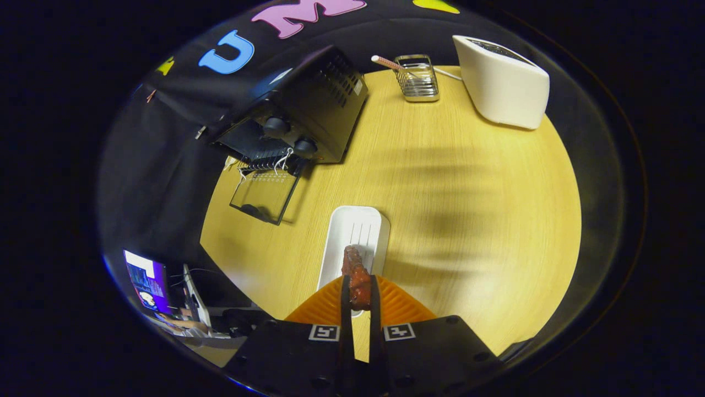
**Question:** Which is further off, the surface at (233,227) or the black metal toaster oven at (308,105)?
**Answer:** surface at (233,227)

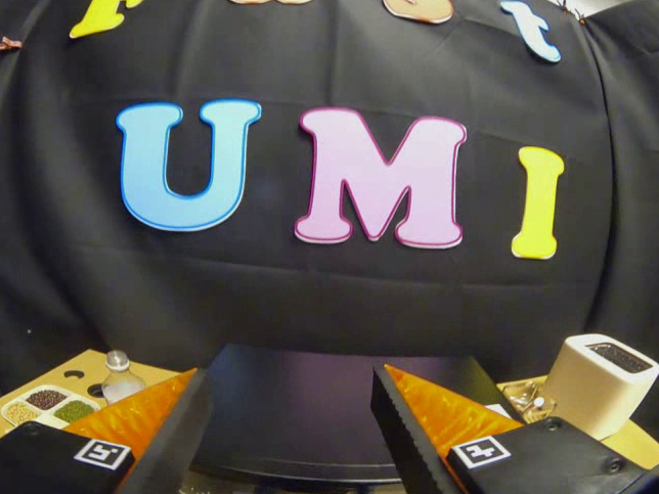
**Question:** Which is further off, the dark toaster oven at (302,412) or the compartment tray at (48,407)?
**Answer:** compartment tray

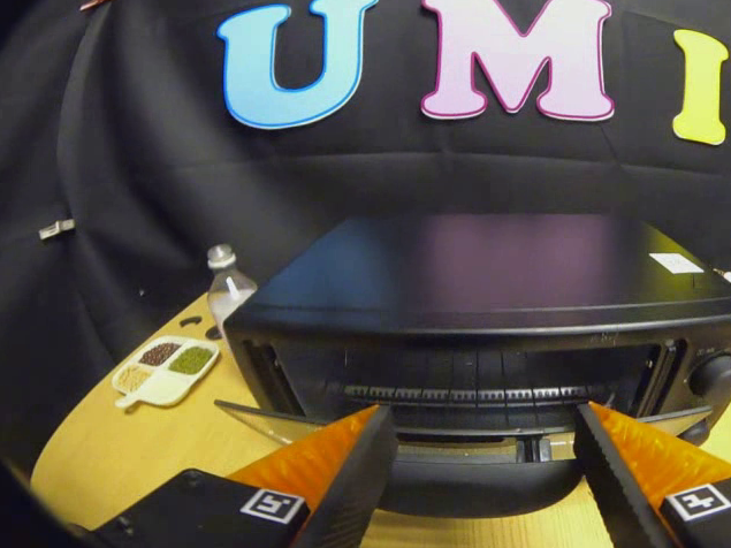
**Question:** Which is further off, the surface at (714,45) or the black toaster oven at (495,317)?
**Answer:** surface at (714,45)

